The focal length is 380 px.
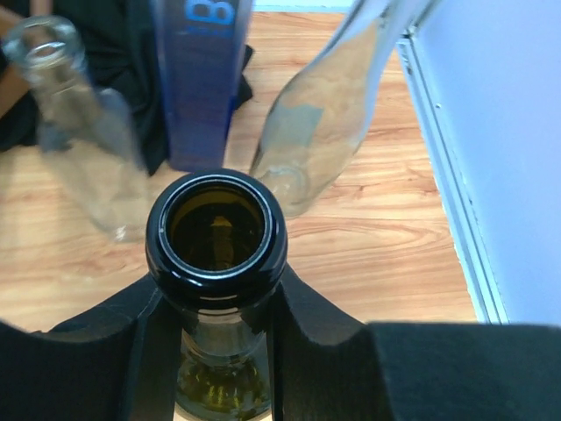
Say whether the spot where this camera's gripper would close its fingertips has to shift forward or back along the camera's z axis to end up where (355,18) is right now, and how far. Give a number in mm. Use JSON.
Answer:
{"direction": "forward", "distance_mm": 67}

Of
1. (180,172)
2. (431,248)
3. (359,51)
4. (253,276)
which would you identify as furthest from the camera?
(431,248)

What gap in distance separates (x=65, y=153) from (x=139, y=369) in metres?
0.171

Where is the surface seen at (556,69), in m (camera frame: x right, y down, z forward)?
(0.281, -0.144, 0.413)

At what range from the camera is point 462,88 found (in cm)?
53.7

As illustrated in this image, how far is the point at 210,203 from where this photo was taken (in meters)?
0.101

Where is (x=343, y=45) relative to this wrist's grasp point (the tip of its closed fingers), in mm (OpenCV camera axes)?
(58, -117, 81)

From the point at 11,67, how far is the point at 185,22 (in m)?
0.152

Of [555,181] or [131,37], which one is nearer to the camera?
[131,37]

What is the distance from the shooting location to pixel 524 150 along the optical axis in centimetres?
45.7

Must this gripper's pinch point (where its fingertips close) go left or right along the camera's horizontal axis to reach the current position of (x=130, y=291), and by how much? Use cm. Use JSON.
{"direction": "left", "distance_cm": 1.8}

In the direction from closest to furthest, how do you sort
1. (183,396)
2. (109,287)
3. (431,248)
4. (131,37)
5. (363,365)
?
(363,365) < (183,396) < (131,37) < (109,287) < (431,248)

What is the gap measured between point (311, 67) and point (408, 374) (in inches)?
9.81

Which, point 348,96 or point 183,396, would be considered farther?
point 348,96

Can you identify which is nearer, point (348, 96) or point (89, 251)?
point (348, 96)

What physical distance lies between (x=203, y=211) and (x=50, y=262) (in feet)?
1.095

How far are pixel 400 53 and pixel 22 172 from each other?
53.1 cm

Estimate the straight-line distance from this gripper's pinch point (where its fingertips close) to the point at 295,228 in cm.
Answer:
28.2

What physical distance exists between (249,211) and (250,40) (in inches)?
18.21

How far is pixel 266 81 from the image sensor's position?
0.484 meters

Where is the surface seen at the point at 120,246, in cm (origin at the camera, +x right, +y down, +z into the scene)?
(-16.7, 3.7, 37.8)

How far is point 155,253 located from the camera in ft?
0.279

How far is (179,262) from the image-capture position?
0.084 metres

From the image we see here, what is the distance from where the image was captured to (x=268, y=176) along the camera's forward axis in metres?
0.331

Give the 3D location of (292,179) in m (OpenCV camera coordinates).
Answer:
(0.009, -0.027, 0.329)

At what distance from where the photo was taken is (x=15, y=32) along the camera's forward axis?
0.492 feet

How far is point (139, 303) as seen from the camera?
87mm
